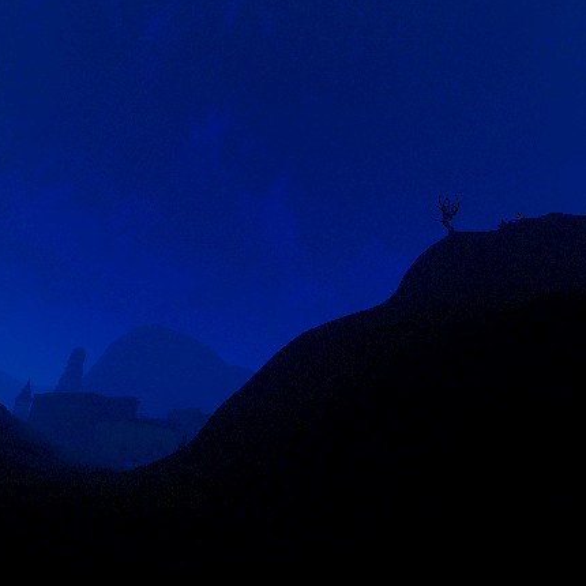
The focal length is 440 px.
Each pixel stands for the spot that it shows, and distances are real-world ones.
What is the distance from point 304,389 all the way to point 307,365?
285 cm

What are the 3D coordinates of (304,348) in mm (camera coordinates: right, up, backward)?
(714, -3473, -27463)

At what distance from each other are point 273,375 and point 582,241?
23.4 m

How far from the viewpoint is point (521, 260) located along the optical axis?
3071 centimetres

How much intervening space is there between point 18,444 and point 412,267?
1381 inches

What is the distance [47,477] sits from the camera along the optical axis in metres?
21.4

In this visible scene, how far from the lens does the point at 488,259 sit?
105ft

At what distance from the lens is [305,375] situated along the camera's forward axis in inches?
923

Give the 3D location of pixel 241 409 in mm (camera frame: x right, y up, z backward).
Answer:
(-2887, -6571, -24365)

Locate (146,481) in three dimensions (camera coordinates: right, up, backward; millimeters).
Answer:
(-6378, -8221, -18525)

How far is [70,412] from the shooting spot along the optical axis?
250 feet

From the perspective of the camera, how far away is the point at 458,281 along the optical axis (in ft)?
104

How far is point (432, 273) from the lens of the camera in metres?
33.8

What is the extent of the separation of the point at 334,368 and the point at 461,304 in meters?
7.01

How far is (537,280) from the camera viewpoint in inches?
1051

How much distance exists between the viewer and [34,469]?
23928mm

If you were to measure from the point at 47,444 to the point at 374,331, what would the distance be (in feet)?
148
